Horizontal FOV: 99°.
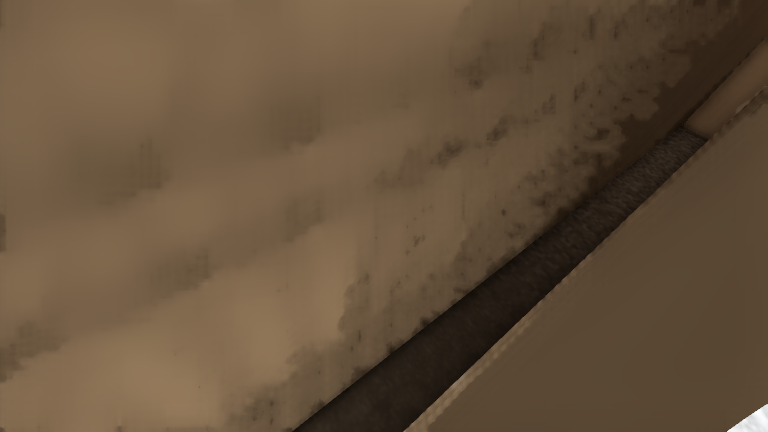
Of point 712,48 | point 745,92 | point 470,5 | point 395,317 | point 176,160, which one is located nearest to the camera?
point 176,160

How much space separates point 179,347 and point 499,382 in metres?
0.193

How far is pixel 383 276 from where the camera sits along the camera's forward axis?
33.9 centimetres

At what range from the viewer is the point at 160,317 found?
16.9 centimetres

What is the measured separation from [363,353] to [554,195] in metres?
0.470

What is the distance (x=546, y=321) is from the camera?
12.6cm

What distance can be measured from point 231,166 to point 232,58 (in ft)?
0.143

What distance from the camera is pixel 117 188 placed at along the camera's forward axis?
0.112 m

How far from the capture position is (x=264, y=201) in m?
0.160

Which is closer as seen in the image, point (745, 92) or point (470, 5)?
point (470, 5)

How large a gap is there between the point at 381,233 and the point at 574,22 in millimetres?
209

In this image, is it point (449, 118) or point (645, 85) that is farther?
point (645, 85)

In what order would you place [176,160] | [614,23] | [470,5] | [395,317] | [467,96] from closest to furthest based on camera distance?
[176,160] < [470,5] < [467,96] < [614,23] < [395,317]

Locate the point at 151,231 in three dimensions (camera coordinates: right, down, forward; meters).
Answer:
(-0.093, 0.006, 0.132)

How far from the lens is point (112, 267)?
0.131 m

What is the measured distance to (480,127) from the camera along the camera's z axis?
252 mm

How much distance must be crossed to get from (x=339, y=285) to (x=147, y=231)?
17.2 centimetres

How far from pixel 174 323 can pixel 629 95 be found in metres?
0.616

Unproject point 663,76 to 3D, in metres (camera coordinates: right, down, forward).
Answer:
(0.466, -0.233, 0.548)

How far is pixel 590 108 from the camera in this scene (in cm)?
40.4

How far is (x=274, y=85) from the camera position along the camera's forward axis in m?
0.123

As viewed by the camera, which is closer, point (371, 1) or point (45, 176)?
point (45, 176)

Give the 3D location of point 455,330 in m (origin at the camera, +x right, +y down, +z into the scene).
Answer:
(0.160, 0.256, 0.734)
